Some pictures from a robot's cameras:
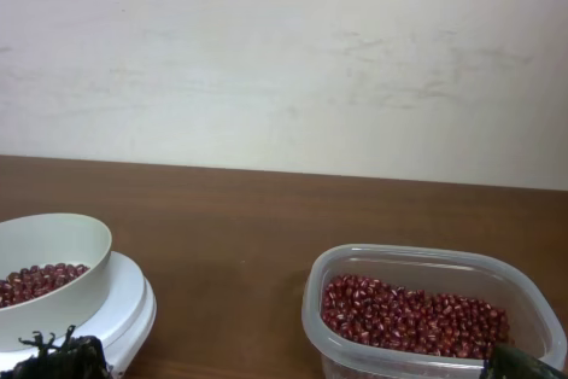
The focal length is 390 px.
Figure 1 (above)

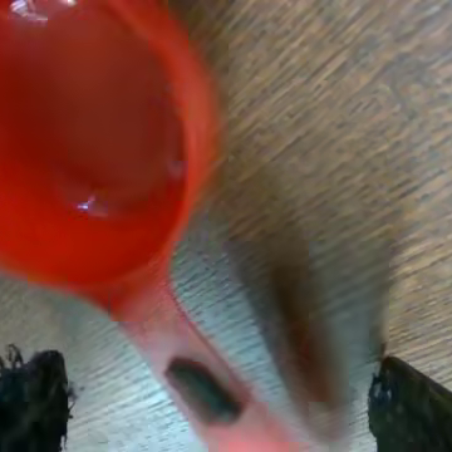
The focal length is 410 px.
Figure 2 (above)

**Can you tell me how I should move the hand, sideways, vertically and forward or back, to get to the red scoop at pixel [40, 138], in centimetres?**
Shift 4 centimetres to the left, 5 centimetres up and 2 centimetres forward.

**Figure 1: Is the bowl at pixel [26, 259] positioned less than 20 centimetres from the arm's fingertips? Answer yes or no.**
no

